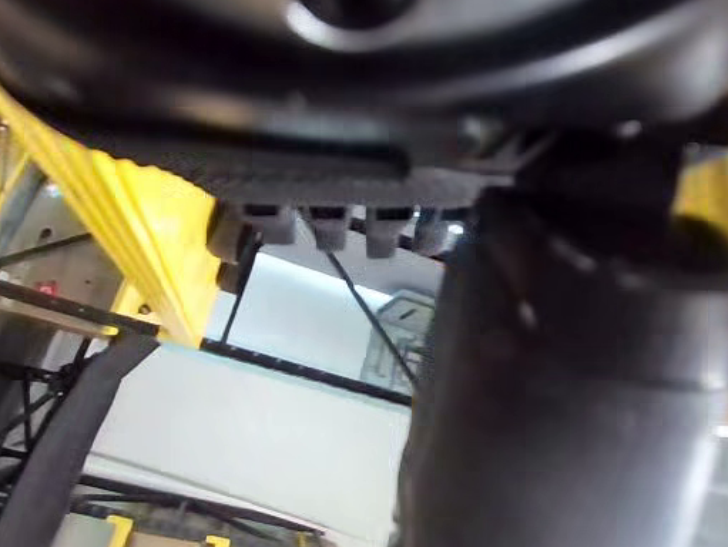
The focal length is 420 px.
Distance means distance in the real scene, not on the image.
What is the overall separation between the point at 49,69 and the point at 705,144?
7.8cm

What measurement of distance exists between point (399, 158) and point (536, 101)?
1.8 cm

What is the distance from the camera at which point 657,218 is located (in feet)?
0.165

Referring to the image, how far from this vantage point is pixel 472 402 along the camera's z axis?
57mm

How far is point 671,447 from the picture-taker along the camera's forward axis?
50 mm

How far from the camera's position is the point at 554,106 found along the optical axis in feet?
0.166

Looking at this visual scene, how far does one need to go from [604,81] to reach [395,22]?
0.079 feet

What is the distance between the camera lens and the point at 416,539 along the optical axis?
65 mm

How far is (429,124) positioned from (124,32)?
0.117 feet

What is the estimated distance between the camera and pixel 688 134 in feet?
0.170

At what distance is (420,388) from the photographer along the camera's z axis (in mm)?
69

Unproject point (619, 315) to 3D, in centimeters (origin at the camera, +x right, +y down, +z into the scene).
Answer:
(2.8, 0.5, 4.7)

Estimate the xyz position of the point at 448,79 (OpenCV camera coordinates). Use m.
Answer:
(0.010, -0.022, 0.050)

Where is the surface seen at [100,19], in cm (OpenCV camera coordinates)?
(-2.8, -2.7, 4.7)

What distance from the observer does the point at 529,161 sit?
56mm

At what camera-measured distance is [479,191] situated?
2.55 inches
